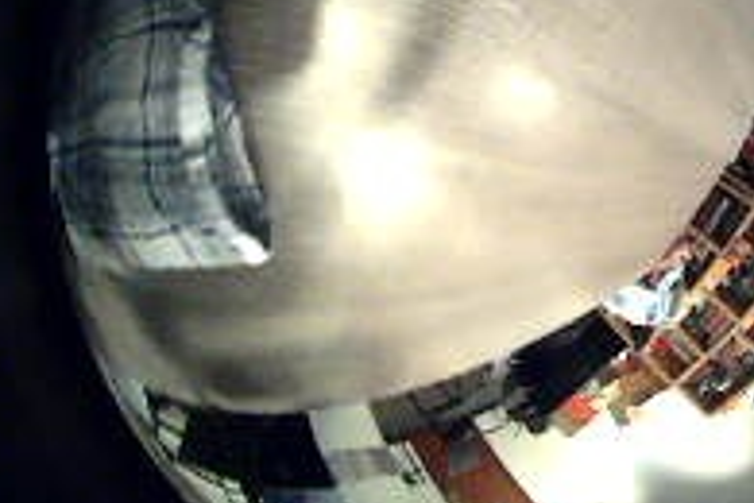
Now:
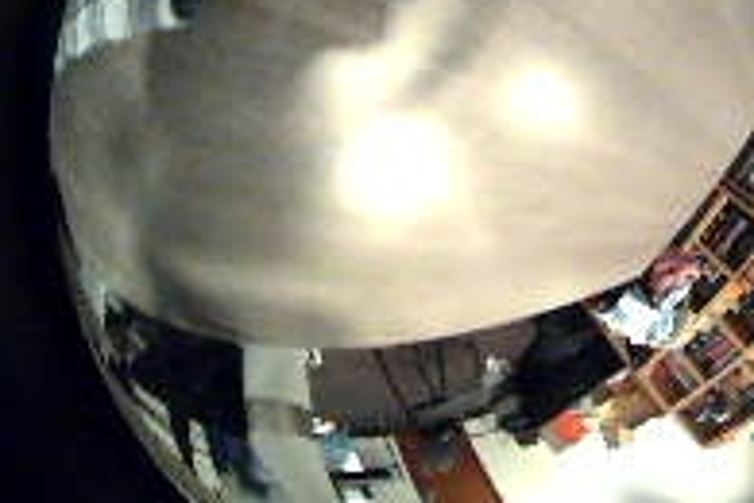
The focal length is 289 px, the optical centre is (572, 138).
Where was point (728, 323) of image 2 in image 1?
[720, 296]
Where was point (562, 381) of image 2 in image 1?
[567, 366]
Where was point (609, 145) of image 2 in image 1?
[640, 186]
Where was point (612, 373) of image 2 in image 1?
[615, 354]
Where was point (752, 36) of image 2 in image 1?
[749, 70]
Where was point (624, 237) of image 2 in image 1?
[642, 247]
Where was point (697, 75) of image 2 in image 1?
[707, 115]
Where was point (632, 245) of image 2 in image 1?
[647, 251]
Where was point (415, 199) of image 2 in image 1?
[500, 265]
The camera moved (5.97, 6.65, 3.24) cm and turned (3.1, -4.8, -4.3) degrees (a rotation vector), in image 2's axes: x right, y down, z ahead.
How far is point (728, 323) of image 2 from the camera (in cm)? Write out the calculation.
Match in image 1: (720, 296)
Lens distortion: too large to triangulate
Depth ~ 151.0 cm
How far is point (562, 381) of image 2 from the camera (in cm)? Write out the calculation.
Match in image 1: (567, 366)
Lens distortion: too large to triangulate
Depth ~ 188.1 cm
